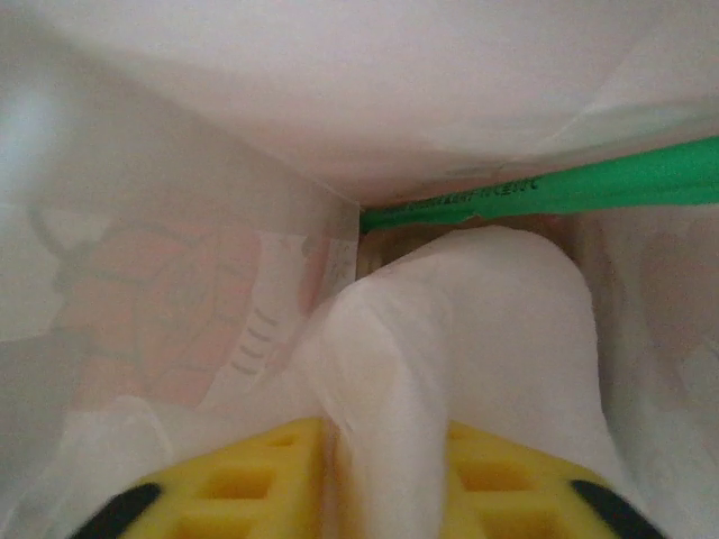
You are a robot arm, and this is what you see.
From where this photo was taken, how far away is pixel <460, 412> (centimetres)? 9.2 cm.
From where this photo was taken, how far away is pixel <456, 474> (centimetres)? 6.6 cm.
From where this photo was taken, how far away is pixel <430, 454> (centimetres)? 6.8 cm.
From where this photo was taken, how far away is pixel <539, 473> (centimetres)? 6.6 cm.
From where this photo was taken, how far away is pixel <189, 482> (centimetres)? 6.5 cm.
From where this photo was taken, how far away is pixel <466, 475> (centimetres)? 7.0 cm.
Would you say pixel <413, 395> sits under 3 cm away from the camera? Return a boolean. False
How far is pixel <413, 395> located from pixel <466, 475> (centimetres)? 1.5 cm.
